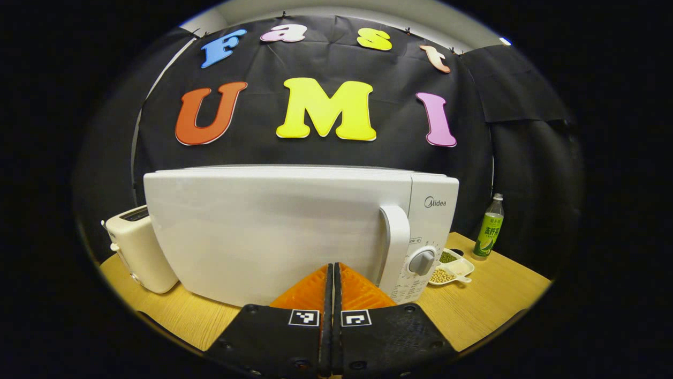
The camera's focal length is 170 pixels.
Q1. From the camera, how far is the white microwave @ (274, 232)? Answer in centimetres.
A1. 14.8

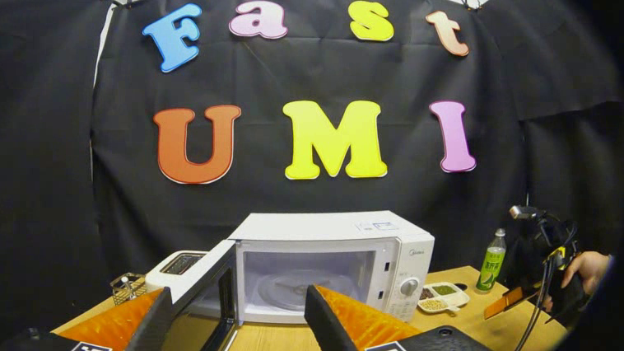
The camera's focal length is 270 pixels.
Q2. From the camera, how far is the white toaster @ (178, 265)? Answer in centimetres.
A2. 49.1

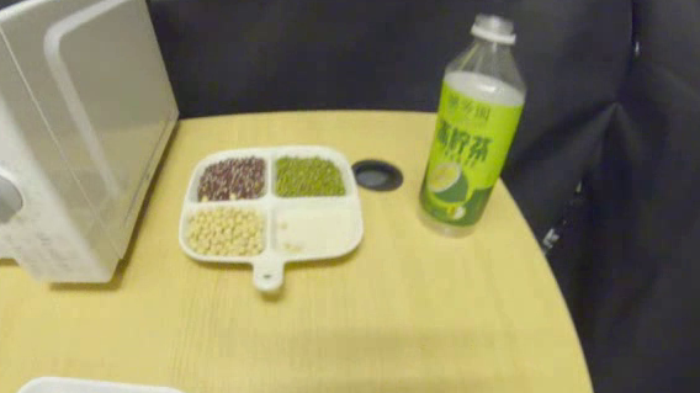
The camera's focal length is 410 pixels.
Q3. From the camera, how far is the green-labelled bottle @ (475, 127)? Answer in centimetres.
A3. 27.9

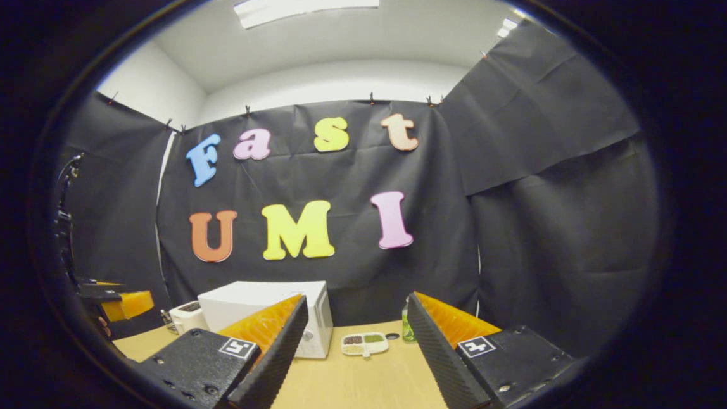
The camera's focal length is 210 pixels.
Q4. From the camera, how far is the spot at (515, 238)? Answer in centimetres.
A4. 69.0

